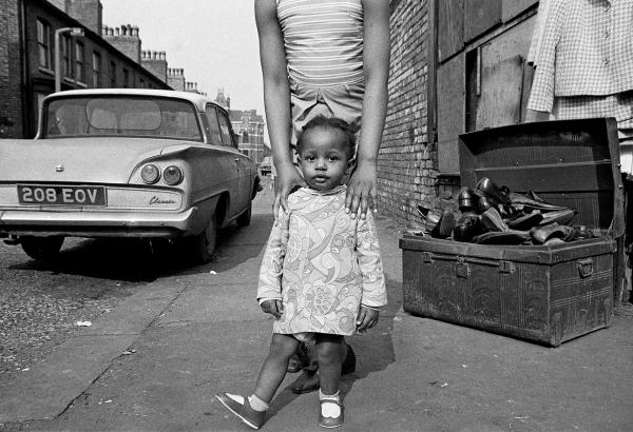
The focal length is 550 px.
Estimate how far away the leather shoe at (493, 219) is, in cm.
344.7
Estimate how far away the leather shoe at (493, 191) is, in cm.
379.3
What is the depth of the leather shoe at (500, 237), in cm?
326.6
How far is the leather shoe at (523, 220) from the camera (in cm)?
346.1
